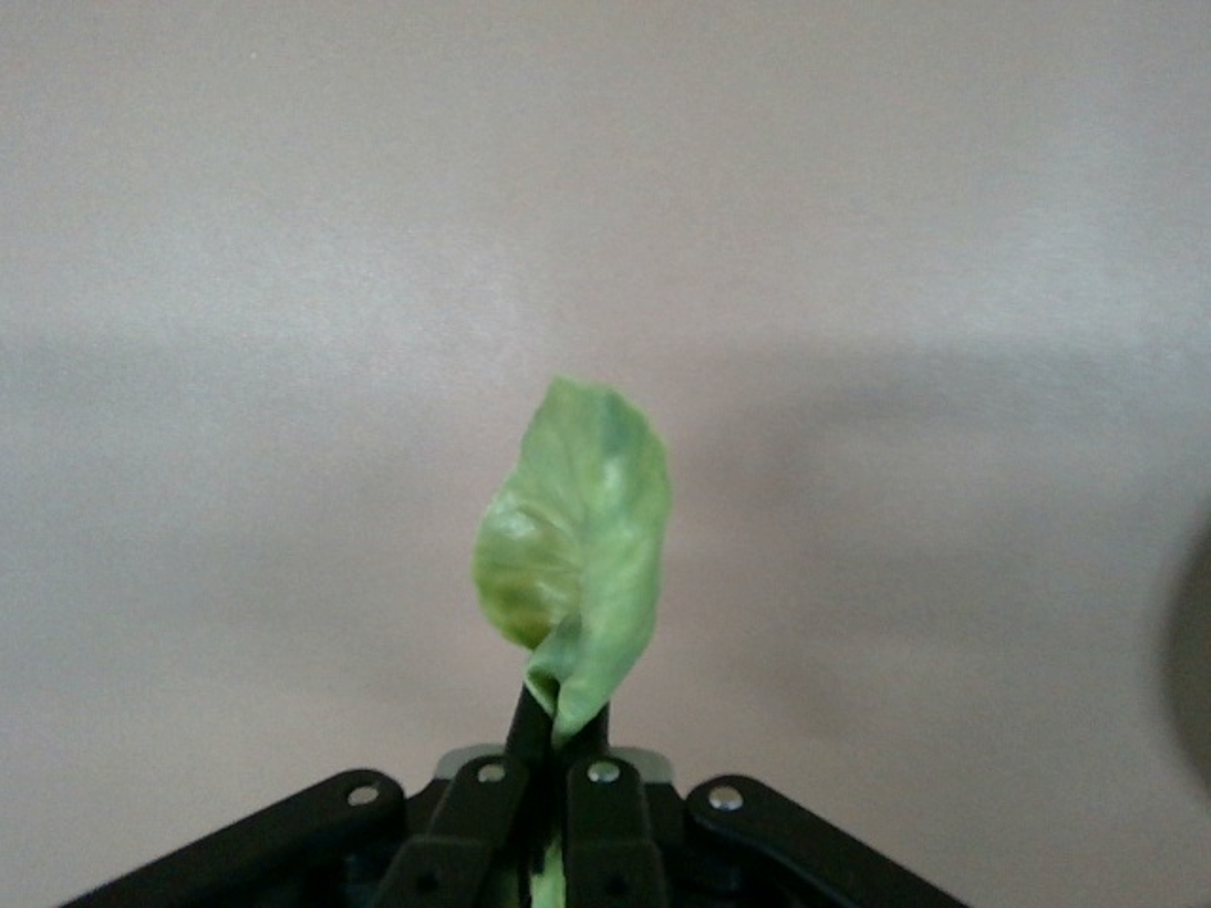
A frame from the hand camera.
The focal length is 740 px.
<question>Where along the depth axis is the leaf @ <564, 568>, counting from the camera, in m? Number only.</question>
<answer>0.147</answer>
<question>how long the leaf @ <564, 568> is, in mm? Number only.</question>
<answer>64</answer>
